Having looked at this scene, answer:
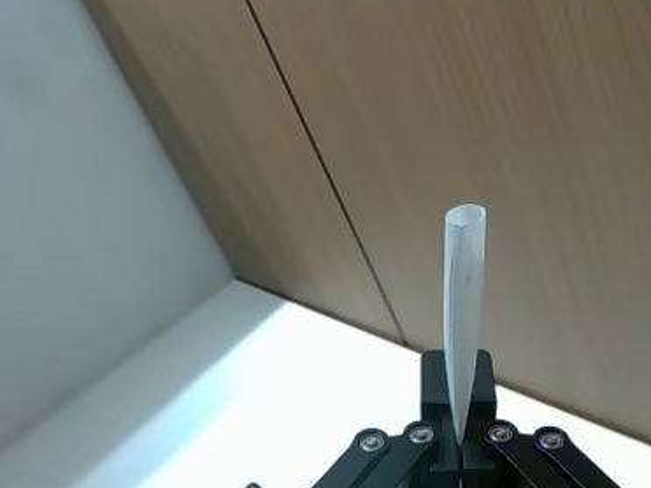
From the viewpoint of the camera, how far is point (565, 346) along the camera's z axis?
48.8cm

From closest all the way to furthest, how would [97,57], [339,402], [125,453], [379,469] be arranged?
[379,469] < [339,402] < [125,453] < [97,57]

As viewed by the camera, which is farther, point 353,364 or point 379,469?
point 353,364

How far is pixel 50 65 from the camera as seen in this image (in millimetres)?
779

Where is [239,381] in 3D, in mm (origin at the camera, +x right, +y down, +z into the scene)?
(-90, 148, 769)

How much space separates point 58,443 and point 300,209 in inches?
15.46

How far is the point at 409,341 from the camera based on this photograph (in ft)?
2.234

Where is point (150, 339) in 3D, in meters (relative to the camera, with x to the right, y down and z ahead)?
(-0.220, 0.121, 0.917)

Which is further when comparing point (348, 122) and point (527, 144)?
point (348, 122)

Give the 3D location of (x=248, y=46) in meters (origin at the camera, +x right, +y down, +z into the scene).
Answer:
(-0.062, -0.162, 0.568)

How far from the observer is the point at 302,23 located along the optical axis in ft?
1.607

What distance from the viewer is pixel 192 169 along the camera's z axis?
84.6 cm

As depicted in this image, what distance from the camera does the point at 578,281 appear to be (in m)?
0.434

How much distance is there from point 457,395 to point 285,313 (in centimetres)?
69.6

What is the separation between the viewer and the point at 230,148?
28.45 inches

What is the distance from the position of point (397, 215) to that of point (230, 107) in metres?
0.212

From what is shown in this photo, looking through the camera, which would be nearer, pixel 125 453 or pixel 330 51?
pixel 330 51

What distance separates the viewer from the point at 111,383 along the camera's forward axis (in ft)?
2.858

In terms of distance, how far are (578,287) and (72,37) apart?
619mm

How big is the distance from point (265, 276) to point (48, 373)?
273 millimetres

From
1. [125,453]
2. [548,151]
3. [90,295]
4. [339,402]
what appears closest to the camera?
[548,151]

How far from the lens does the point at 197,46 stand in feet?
2.086

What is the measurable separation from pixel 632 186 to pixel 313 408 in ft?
1.358
